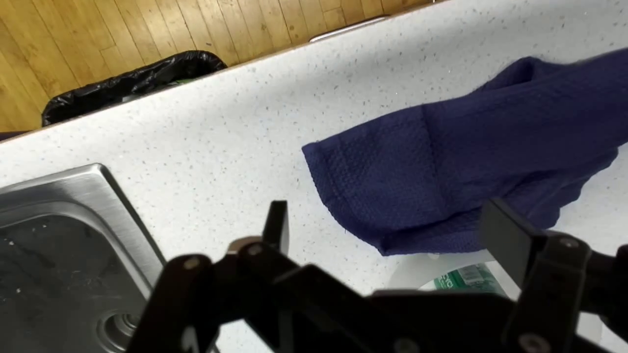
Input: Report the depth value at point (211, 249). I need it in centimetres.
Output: 38.2
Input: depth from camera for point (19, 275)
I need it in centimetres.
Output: 56.2
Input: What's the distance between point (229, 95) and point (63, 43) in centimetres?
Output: 115.6
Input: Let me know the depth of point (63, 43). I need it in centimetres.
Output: 114.2
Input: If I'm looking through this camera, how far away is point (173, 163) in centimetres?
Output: 34.3
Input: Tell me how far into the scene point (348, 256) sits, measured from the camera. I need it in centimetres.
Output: 38.7
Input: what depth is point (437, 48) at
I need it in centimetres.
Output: 29.9
